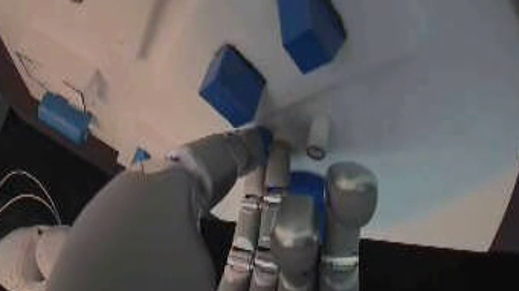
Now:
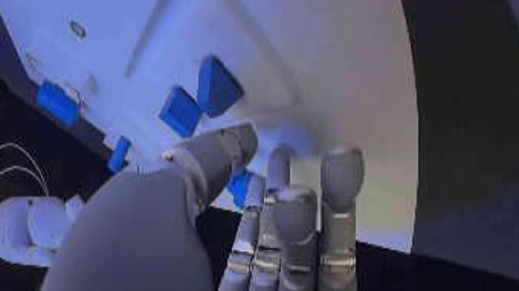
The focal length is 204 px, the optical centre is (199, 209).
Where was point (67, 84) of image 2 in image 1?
[69, 85]
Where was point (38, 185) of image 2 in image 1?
[51, 214]
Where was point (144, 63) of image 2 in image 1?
[168, 25]
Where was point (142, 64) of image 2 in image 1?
[166, 28]
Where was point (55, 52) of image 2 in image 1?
[52, 47]
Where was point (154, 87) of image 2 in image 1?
[183, 63]
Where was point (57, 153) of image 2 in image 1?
[69, 179]
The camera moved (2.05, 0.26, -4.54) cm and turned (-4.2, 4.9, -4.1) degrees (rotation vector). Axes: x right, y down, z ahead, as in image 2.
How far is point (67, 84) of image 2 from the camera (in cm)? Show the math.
Match in image 1: (69, 85)
Lens distortion: too large to triangulate
Estimated depth ~ 15.5 cm
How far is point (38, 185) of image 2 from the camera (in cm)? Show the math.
Match in image 1: (51, 214)
Lens distortion: too large to triangulate
Estimated depth ~ 53.2 cm
